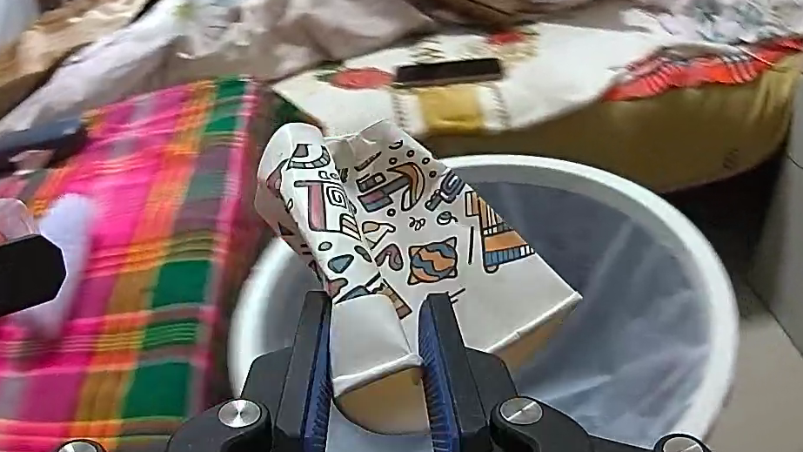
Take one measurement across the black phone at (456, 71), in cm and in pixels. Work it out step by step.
True span ~ 15.3 cm
Edge pixels: (394, 77), (502, 68)
Span in pixels = sqrt((502 - 394)**2 + (77 - 68)**2) = 108 px
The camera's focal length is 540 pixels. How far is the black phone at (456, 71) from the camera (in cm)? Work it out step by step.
Depth = focal length * true span / span in pixels = 540 * 15.3 / 108 = 76.5 cm
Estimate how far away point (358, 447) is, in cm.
25.0
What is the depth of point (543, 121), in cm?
63.5
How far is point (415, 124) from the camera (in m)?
0.646
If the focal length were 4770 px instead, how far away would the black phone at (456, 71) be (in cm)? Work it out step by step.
Depth = focal length * true span / span in pixels = 4770 * 15.3 / 108 = 675.8 cm
